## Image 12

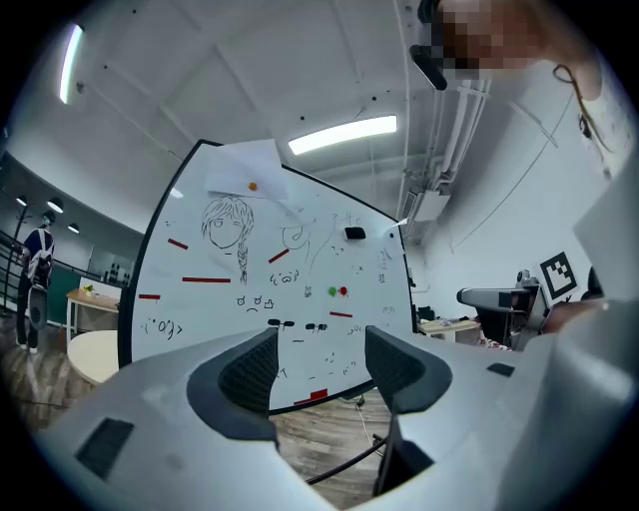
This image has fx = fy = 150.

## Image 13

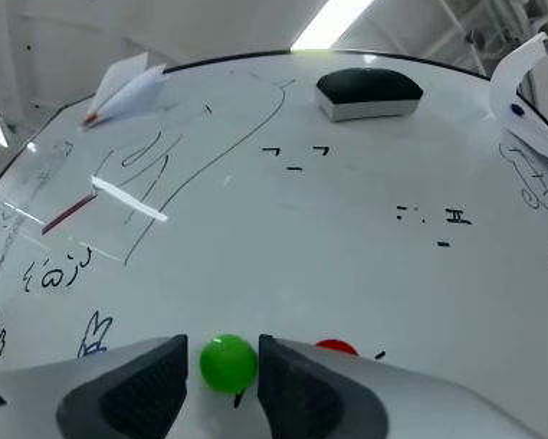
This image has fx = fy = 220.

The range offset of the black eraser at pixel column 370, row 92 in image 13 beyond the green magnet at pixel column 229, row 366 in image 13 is 0.11 meters.
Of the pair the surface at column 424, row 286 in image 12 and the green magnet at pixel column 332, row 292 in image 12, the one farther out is the surface at column 424, row 286 in image 12.
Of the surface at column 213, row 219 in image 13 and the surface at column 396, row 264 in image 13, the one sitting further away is the surface at column 213, row 219 in image 13.
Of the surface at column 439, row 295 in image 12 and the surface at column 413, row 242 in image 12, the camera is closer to the surface at column 439, row 295 in image 12.
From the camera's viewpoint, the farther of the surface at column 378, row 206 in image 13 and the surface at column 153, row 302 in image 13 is the surface at column 378, row 206 in image 13.
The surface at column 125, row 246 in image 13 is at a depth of 0.14 meters.
